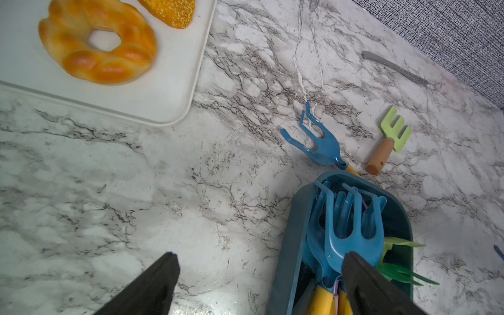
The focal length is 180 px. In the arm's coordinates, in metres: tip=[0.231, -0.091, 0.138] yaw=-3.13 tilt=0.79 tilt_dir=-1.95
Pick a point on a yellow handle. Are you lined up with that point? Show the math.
Yellow handle: at (323, 298)
Where the gripper would land if lowered vertically: (219, 231)
Error right in the picture ≈ 0.096 m
Error up in the picture ≈ -0.056 m
Picture right, in the arm's axes = (cos(yaw), sin(yaw)) = (cos(-3.13), sin(-3.13)) = (-1.000, -0.012)
Picture up, in the arm's axes = (-sin(yaw), cos(yaw)) = (0.012, -1.000)
Move = error right * picture right + error up * picture up = 0.096 * (-1.000, -0.012) + (-0.056) * (0.012, -1.000) = (-0.097, 0.055) m
Target = tip + move = (0.231, -0.091) + (-0.097, 0.055) = (0.134, -0.036) m
Length of the move = sqrt((-0.097)^2 + 0.055^2) = 0.112 m
Lined up (within 0.02 m)? 0.112 >= 0.02, so no
